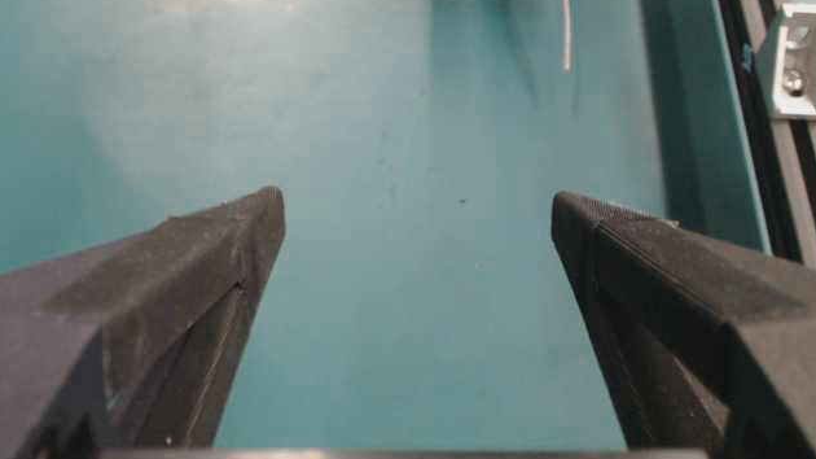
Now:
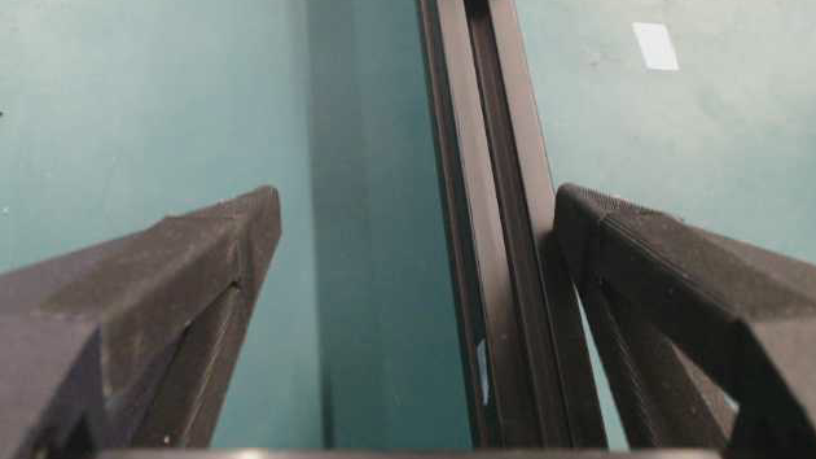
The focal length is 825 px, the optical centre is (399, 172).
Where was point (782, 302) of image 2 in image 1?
on the gripper
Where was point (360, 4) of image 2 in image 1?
[694, 125]
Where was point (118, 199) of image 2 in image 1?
[541, 263]
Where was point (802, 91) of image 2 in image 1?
out of view
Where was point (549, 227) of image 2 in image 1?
out of view
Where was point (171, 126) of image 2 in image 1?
hidden
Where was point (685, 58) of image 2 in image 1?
out of view
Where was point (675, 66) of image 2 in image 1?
out of view
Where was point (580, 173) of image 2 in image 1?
out of view
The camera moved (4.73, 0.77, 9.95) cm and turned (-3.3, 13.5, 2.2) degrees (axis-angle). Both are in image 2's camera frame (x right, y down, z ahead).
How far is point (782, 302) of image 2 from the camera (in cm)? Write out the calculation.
Same point in image 1: it moves with the camera, so can't triangulate
Estimated depth ≈ 9.7 cm
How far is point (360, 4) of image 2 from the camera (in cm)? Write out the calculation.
Same point in image 1: (694, 125)
Lens distortion: small
Without the rotation = (694, 125) rotated by (3.3, -13.5, -2.2) degrees = (486, 74)
Shift in x = 486 - 360 = 126 px
Pixels from centre = 486 - 399 = 87 px
Depth = (focal length × move right - pixels from centre × move ahead) / shift = (825 × 4.73 - 87 × 9.95) / 126 = (3902.25 - 865.65) / 126 = 3036.6 / 126 = 24.1 cm
